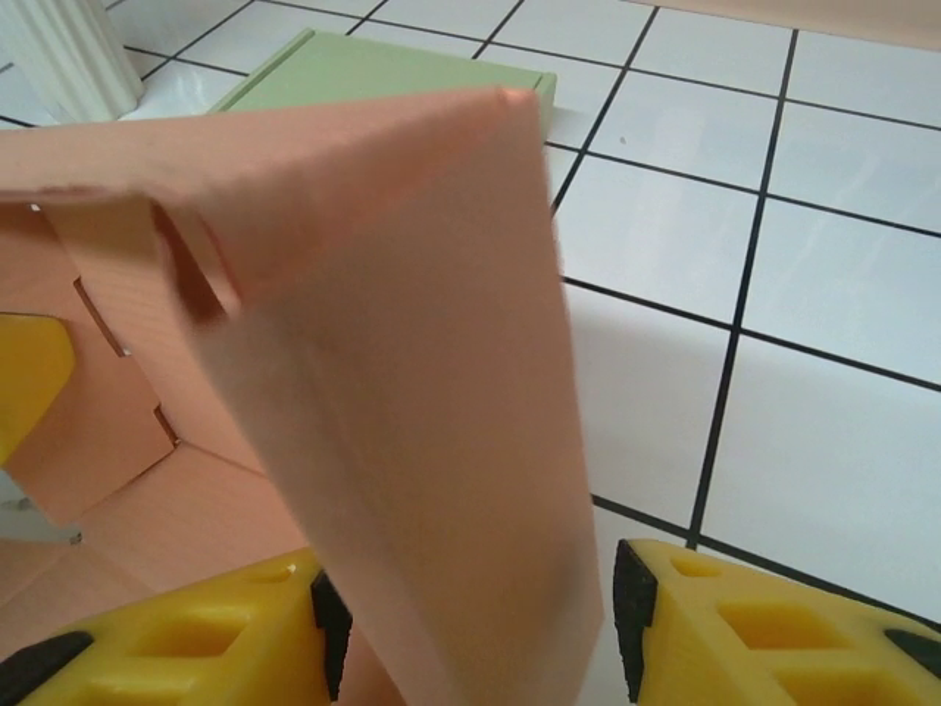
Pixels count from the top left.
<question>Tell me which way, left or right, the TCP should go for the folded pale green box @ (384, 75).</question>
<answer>left</answer>
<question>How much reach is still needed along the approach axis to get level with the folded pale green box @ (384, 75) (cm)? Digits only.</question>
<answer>27.5</answer>
